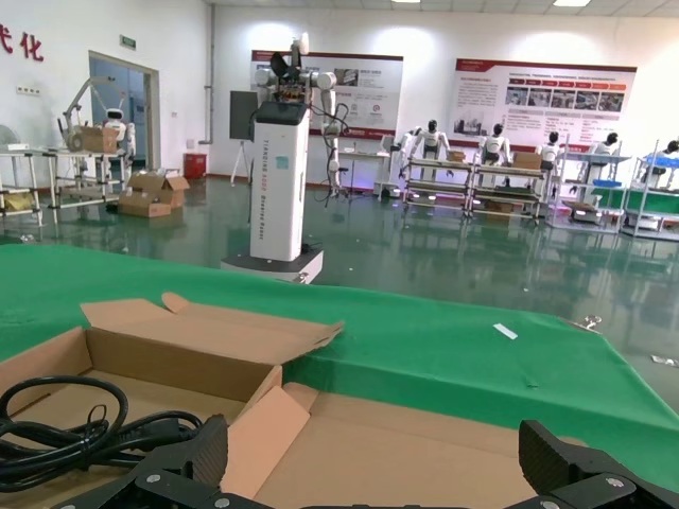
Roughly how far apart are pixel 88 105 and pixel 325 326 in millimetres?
5791

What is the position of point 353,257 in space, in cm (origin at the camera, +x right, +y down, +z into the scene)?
(10.8, 0.1, 376.3)

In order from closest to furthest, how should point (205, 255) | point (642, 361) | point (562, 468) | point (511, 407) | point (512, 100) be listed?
point (562, 468) < point (511, 407) < point (642, 361) < point (205, 255) < point (512, 100)

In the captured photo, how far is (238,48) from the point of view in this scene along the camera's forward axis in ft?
21.82

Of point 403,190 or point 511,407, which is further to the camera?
point 403,190

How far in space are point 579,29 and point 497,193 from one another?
2576mm

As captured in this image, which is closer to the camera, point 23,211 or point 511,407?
point 511,407

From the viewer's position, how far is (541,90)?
598.5cm

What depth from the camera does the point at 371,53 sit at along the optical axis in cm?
625.6

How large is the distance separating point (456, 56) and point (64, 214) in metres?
5.60

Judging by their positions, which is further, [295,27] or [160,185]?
[295,27]

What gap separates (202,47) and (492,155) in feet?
16.12

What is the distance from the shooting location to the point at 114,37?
5.33 meters

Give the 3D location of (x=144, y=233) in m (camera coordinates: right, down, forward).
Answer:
(-1.914, -0.226, 4.021)

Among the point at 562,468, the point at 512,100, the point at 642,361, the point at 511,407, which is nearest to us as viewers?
the point at 562,468

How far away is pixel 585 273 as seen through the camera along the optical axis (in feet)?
12.43

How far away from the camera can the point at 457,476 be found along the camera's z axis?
36.5 cm

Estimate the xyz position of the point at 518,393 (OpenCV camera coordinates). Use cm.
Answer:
(21.0, 16.3, 49.1)

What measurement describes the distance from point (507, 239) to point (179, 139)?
5.18 m

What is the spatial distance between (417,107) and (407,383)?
6458 millimetres

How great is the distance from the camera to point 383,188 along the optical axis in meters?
6.45

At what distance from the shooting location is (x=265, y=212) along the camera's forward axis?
2556mm

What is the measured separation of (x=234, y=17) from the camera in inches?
259.04
